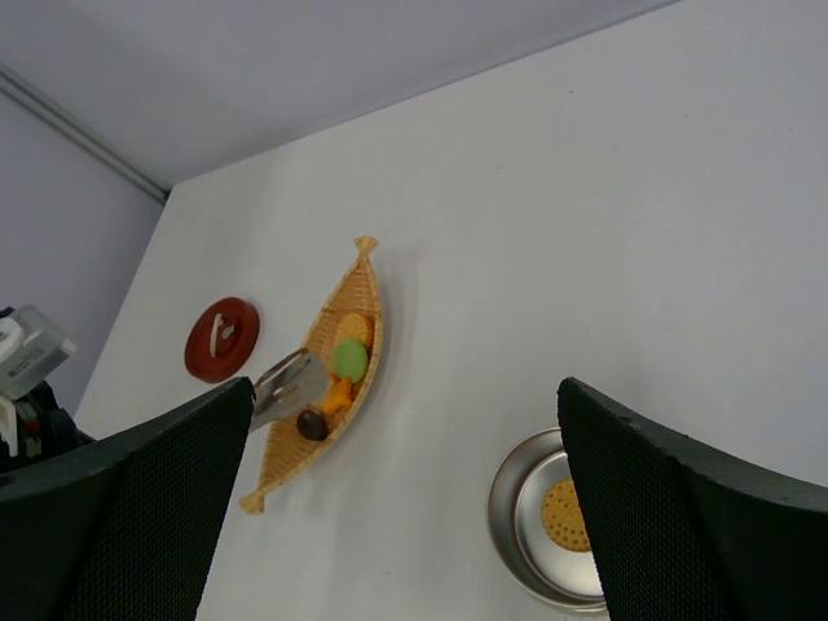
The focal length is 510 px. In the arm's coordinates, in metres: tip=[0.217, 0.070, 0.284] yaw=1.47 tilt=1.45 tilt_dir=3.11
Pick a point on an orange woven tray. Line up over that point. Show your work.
Orange woven tray: pixel (289, 453)
Spot straight below the gripper: (598, 526)
Gap right in the image ≈ -0.274 m
Gap up in the image ≈ 0.086 m
Image right, in the arm's axes = (cos(yaw), sin(yaw)) = (cos(1.47), sin(1.47)) = (0.101, 0.995)
Image up, in the arm's axes = (-sin(yaw), cos(yaw)) = (-0.995, 0.101)
Move = gap right · image right + gap up · image up = -0.274 · (0.101, 0.995) + 0.086 · (-0.995, 0.101) = (-0.113, -0.264) m
Target = tip + move = (0.217, 0.070) + (-0.113, -0.264) = (0.104, -0.194) m
Distance to move = √((-0.113)² + (-0.264)²) = 0.287 m
Lined up to begin with (within 0.02 m)? 0.287 ≥ 0.02, so no
